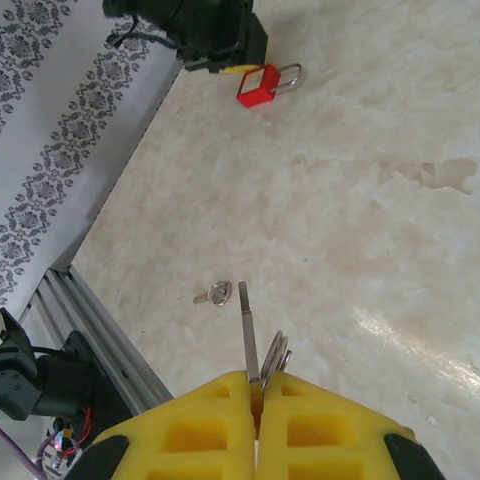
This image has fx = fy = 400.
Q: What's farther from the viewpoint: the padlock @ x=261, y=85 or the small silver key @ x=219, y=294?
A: The padlock
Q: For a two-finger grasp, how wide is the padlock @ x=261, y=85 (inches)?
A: 1.4 inches
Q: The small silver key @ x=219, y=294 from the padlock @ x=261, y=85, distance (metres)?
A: 0.246 metres
